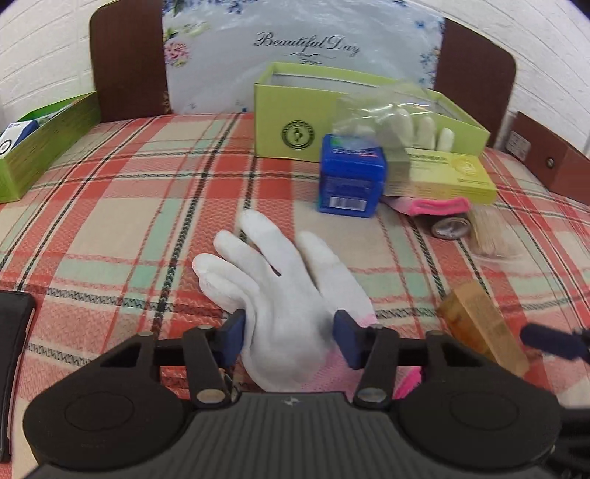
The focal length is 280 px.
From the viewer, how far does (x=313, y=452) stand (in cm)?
4.3

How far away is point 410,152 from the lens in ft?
0.836

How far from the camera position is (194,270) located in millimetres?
179

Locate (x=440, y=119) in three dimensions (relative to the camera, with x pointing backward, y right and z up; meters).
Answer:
(-0.238, 0.161, 0.139)

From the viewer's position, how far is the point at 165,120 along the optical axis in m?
0.386

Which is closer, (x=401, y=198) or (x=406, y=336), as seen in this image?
(x=406, y=336)

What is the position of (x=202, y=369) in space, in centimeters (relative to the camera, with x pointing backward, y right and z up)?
(-7.1, -2.5, -3.5)

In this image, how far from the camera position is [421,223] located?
0.240m

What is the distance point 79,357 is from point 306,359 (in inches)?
5.60

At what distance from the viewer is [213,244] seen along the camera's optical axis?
0.204 metres

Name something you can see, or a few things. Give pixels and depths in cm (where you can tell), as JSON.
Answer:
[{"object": "open green box", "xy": [295, 122], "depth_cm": 26.2}, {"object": "black phone", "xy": [15, 332]}, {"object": "yellow box", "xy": [443, 177], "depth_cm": 22.3}, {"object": "white glove", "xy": [280, 295], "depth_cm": 15.5}, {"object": "blue box", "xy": [350, 181], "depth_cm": 21.2}]

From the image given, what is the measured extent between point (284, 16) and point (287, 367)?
1.518 feet

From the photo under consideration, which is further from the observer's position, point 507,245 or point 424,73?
point 424,73

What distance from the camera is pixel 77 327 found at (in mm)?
139

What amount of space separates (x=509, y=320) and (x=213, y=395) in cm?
22.9

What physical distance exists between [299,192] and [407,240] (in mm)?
110

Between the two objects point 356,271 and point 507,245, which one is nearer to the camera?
point 356,271

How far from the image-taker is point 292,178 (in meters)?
0.273
